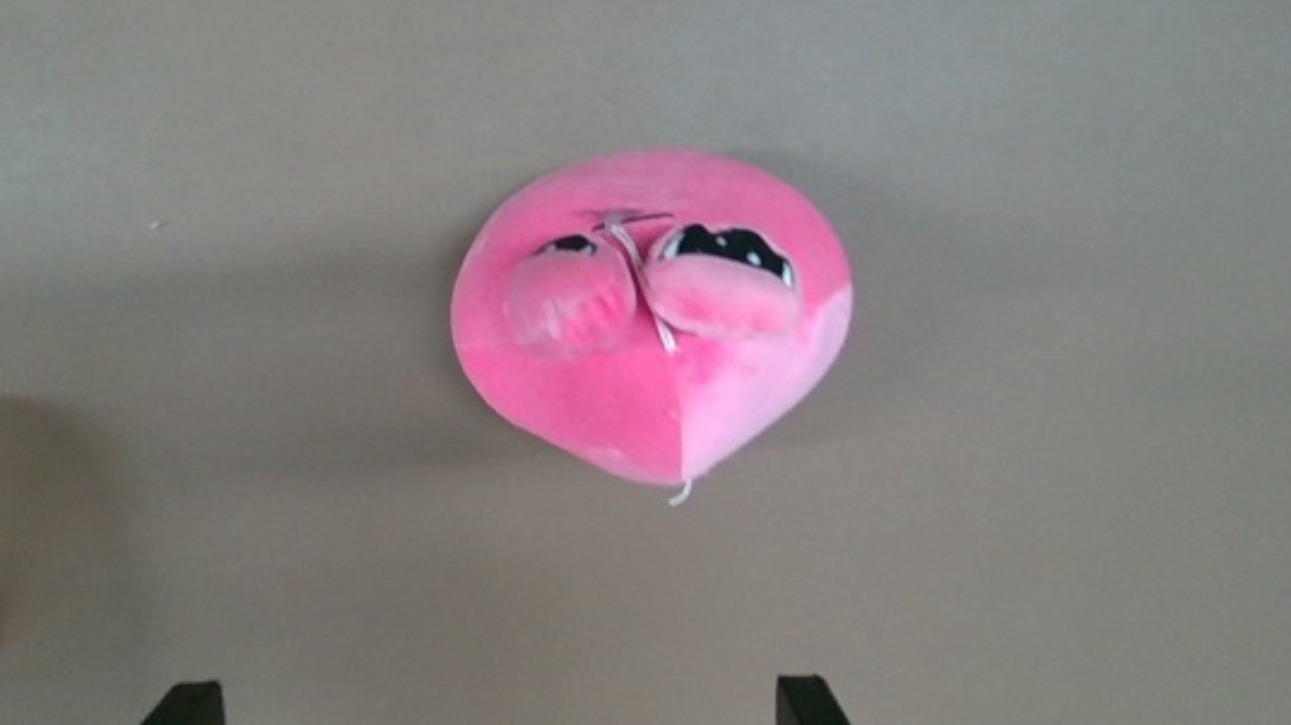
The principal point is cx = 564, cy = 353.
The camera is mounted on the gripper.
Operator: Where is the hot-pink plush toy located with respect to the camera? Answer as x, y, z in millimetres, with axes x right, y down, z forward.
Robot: (31, -18, 336)
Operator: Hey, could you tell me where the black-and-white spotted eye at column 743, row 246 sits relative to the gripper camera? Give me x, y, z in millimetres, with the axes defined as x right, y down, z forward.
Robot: (65, -39, 341)
